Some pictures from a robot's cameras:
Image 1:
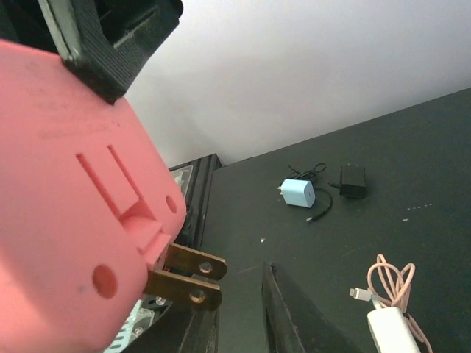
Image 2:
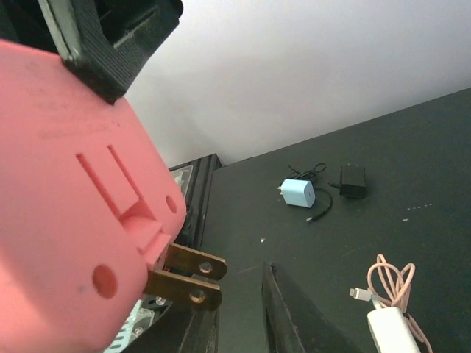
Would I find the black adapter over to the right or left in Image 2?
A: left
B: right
B

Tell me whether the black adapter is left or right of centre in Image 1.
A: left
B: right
B

